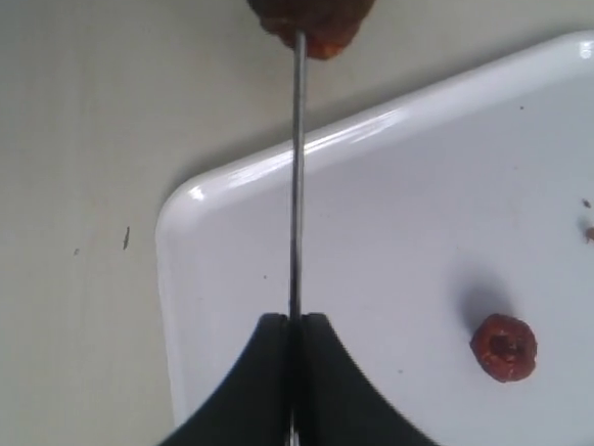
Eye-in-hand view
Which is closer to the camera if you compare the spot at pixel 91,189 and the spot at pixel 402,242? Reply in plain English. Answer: The spot at pixel 402,242, I think.
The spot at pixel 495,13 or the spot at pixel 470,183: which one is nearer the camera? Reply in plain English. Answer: The closer one is the spot at pixel 470,183.
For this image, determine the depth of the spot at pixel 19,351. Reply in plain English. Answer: 269 millimeters or so.
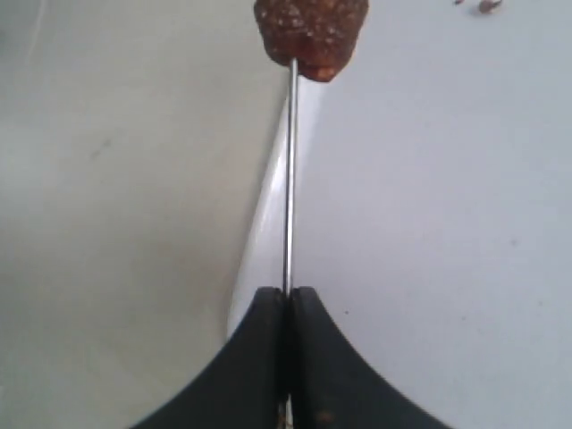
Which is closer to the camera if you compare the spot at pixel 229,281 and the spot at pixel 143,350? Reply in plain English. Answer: The spot at pixel 229,281, I think.
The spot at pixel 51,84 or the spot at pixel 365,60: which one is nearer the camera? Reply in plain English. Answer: The closer one is the spot at pixel 365,60.
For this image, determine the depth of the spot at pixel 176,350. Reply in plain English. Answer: 279 millimeters or so.
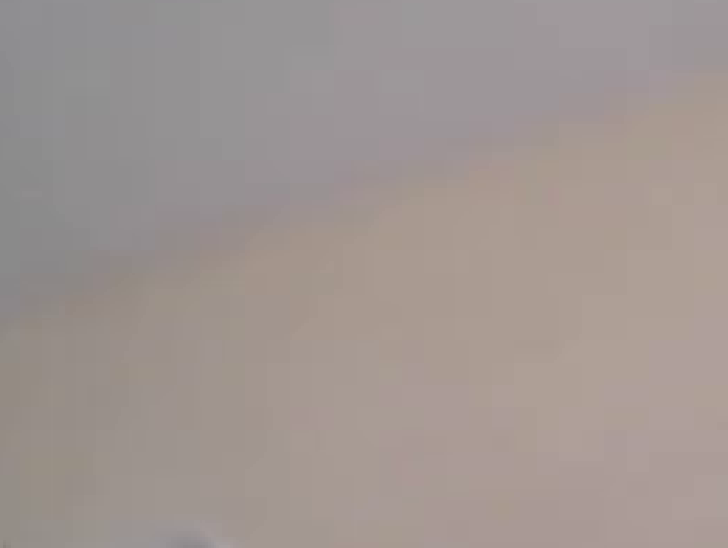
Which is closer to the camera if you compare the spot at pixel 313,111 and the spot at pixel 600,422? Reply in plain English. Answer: The spot at pixel 600,422, I think.
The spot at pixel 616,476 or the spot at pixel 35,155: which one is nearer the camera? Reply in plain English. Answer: The closer one is the spot at pixel 616,476.
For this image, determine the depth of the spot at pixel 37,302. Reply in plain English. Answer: 658 millimeters or so.
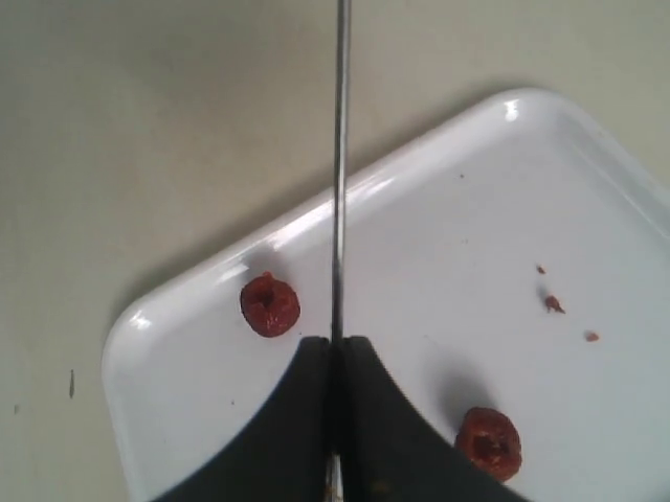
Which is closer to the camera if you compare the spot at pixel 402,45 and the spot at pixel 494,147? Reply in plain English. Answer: The spot at pixel 494,147, I think.
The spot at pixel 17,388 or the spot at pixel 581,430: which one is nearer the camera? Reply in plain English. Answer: The closer one is the spot at pixel 581,430.
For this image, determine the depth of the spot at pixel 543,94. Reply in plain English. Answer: 245 millimeters or so.
